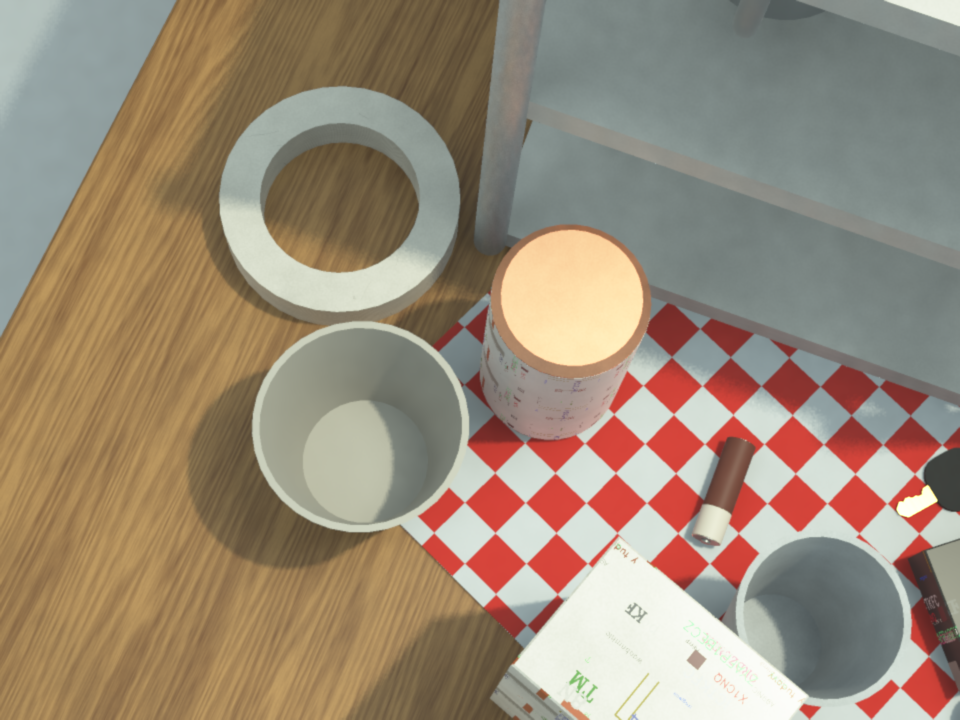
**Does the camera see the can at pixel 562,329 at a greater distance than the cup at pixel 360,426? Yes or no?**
No.

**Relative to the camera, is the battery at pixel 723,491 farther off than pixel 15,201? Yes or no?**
No.

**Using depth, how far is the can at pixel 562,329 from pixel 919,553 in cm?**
21.3 centimetres.

